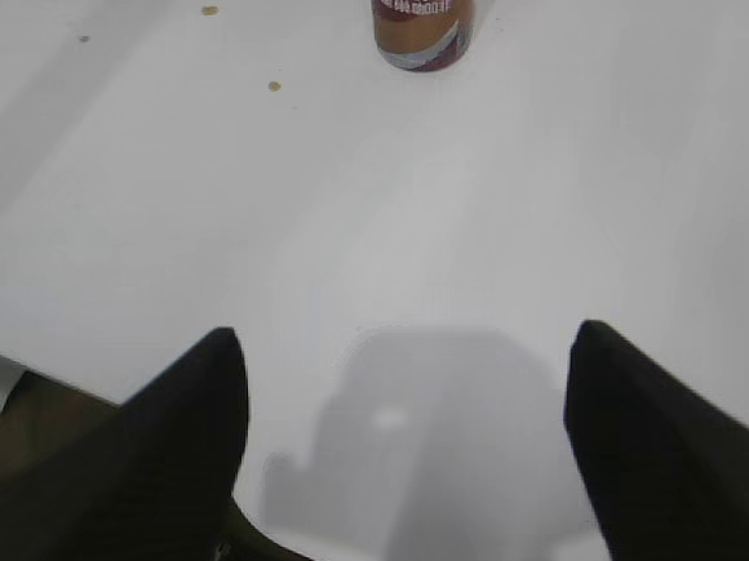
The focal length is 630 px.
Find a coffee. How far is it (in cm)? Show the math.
Pixel: (420, 10)
Edges: (372, 14), (474, 14)
Size in the image = 474 - 372 = 102 px
Actual size ≈ 6.4 cm
Depth = focal length · actual size / size in the image = 630 · 6.4 / 102 = 39.5 cm
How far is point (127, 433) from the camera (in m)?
0.082
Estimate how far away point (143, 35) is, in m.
0.413
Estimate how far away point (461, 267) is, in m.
0.334
